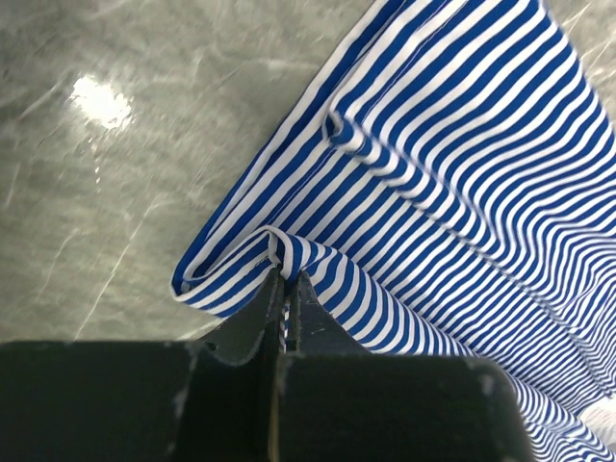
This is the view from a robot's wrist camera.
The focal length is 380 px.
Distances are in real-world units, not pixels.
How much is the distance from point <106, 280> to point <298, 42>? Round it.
13 centimeters.

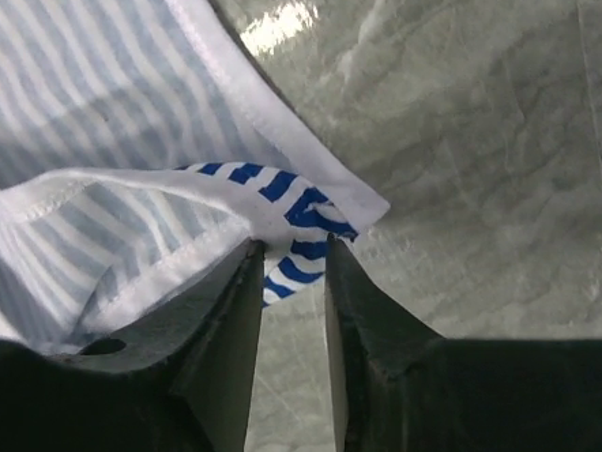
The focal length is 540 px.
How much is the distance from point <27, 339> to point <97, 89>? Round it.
10 centimeters.

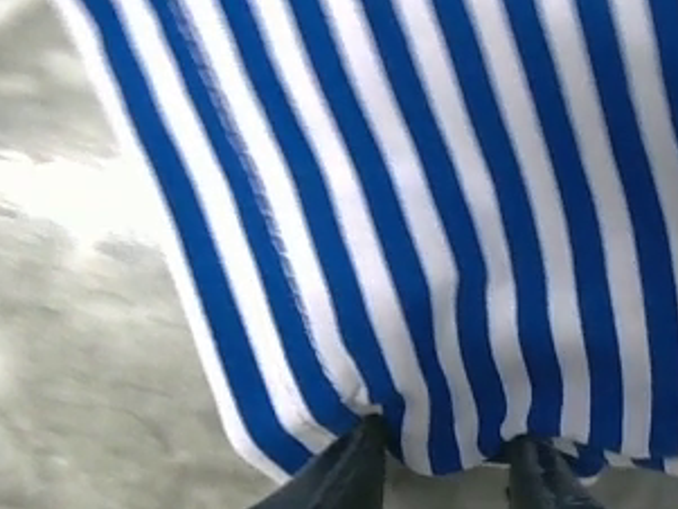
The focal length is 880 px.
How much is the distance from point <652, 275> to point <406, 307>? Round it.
4 centimeters.

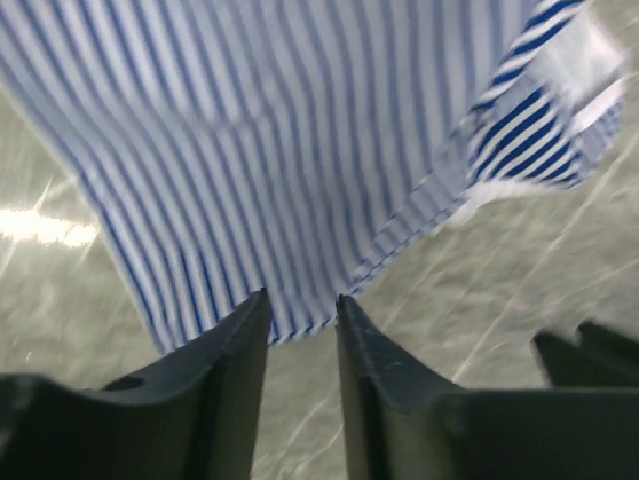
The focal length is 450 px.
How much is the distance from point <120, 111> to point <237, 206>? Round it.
7 centimeters.

